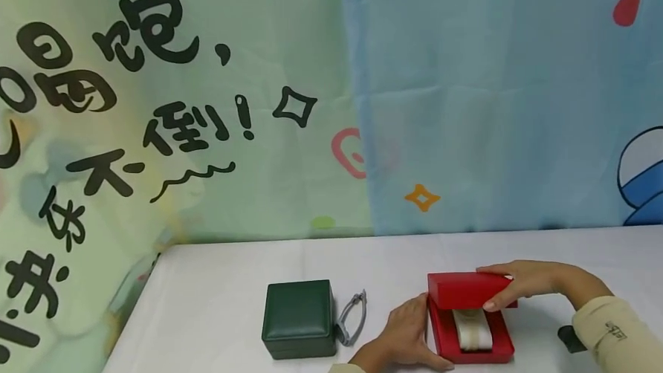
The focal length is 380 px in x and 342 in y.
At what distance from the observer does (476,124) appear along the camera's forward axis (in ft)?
1.863

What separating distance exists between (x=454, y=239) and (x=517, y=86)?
35.6 cm

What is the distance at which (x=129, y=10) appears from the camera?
49.3 cm

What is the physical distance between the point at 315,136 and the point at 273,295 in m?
0.293

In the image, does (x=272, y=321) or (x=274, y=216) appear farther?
(x=274, y=216)

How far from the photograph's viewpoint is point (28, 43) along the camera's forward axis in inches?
18.49

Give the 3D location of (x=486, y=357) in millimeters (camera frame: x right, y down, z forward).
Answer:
(221, 270, 537)

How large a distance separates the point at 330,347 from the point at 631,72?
0.585 m

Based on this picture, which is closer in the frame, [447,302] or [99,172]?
[447,302]

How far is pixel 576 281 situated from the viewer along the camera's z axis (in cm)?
44.1

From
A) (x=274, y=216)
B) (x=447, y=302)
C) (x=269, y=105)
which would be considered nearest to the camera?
(x=447, y=302)

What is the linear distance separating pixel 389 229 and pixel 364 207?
8.3cm

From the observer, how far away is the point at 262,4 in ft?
1.553

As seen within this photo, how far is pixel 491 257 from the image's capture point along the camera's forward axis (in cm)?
69.3

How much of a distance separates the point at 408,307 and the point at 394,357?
0.352 ft

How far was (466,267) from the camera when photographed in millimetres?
707

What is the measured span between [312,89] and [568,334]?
482 millimetres

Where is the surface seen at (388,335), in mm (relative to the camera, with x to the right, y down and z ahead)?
(81, 235, 538)

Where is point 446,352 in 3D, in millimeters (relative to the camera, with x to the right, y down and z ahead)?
(165, 265, 542)

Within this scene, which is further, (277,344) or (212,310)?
(212,310)

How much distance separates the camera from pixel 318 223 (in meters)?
0.771

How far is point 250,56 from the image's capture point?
524mm

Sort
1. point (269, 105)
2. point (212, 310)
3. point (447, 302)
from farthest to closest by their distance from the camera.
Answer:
point (212, 310)
point (269, 105)
point (447, 302)
